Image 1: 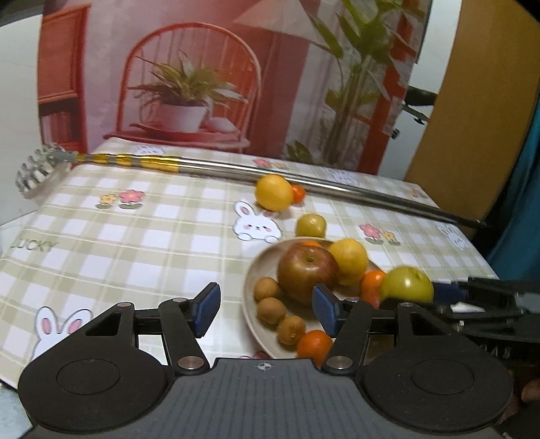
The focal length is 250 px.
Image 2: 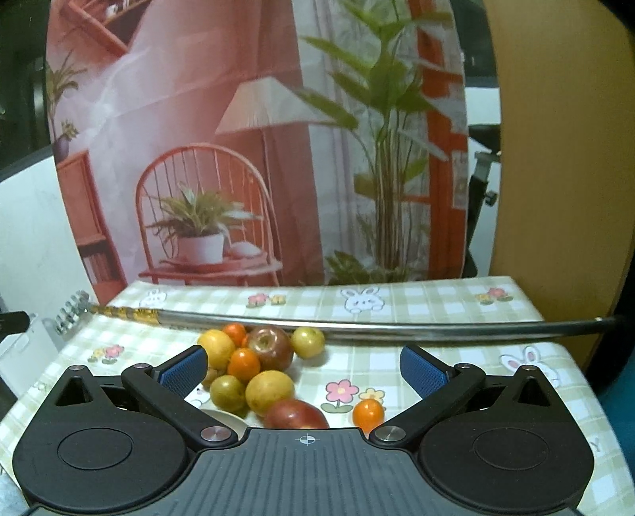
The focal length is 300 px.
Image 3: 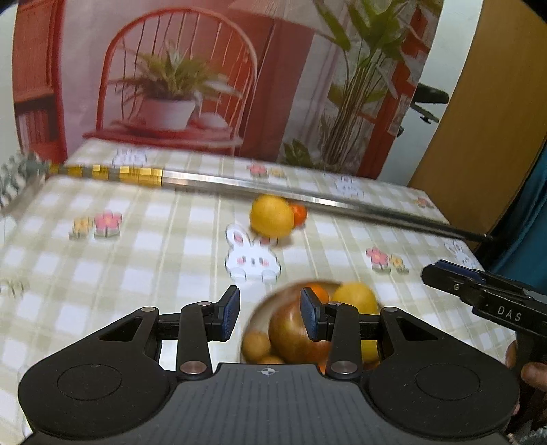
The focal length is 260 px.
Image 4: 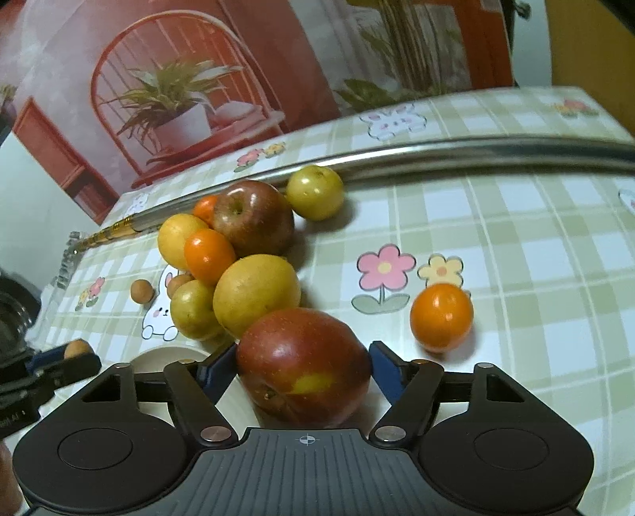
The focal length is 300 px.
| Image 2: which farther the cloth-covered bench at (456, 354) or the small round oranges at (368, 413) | The cloth-covered bench. |
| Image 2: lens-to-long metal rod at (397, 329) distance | 405 mm. |
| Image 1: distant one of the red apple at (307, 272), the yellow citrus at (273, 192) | The yellow citrus. |
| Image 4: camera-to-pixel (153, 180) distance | 696 mm. |
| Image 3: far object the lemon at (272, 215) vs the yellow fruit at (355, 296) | The lemon. |
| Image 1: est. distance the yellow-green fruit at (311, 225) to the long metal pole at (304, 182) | 156 mm. |
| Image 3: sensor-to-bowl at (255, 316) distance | 238 mm. |
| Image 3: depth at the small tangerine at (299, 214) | 385 mm. |
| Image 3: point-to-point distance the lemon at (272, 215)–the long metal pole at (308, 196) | 111 mm. |
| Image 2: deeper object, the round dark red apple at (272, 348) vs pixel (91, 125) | Pixel (91, 125). |
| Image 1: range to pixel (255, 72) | 620 mm. |
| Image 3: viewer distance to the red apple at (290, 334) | 202 mm. |
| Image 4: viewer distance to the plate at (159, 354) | 204 mm. |
